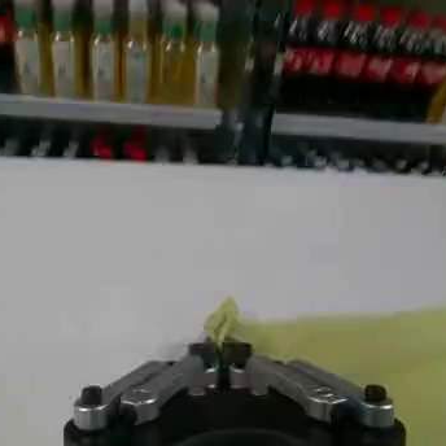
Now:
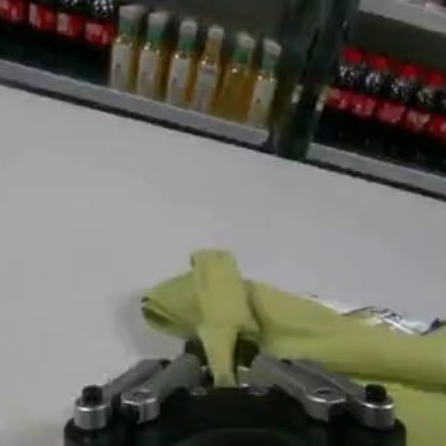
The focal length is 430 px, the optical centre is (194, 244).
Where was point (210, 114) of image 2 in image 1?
[151, 104]
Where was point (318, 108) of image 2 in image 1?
[276, 74]
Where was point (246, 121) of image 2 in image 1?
[194, 104]
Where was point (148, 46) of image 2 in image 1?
[58, 35]
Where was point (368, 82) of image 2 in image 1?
[322, 35]
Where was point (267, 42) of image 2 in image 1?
[201, 6]
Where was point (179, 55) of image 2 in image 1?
[99, 39]
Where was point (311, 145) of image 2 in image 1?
[273, 118]
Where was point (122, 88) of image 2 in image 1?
[37, 93]
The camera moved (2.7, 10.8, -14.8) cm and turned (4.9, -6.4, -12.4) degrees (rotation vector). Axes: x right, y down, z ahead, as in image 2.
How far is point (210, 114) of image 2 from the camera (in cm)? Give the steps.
Match in image 1: (151, 104)
Lens distortion: small
With the camera's turn undone = (151, 104) rotated by (-4.9, 6.4, 12.4) degrees = (226, 143)
Parallax in y = 143 - 114 = 29 px
Pixels from centre = 143 - 244 = -101 px
Depth = (focal length × move down - pixels from centre × move ahead) / parallax = (430 × 10.8 - (-101) × (-14.8)) / 29 = (4644 - 1494.8) / 29 = 3149.2 / 29 = 108.6 cm
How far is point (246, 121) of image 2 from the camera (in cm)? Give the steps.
Match in image 1: (194, 104)
Lens distortion: small
With the camera's turn undone = (194, 104) rotated by (-4.9, 6.4, 12.4) degrees = (267, 151)
Parallax in y = 151 - 121 = 30 px
Pixels from centre = 151 - 244 = -93 px
Depth = (focal length × move down - pixels from centre × move ahead) / parallax = (430 × 10.8 - (-93) × (-14.8)) / 30 = (4644 - 1376.4) / 30 = 3267.6 / 30 = 108.9 cm
